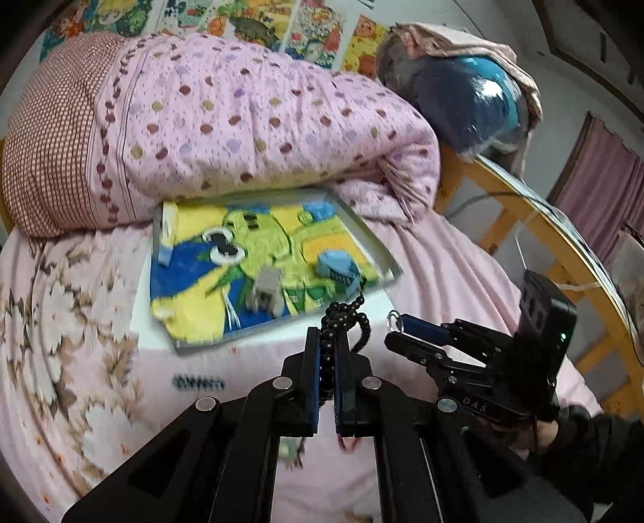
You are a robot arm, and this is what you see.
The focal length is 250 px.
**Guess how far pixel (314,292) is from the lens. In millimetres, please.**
It's about 352 mm away.

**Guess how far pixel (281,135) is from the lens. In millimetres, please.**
It's about 330 mm away.

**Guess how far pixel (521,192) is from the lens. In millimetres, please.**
It's about 422 mm away.

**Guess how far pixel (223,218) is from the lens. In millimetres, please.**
It's about 393 mm away.

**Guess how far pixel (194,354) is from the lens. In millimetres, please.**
It's about 240 mm away.

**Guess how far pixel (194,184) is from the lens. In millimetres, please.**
It's about 310 mm away.

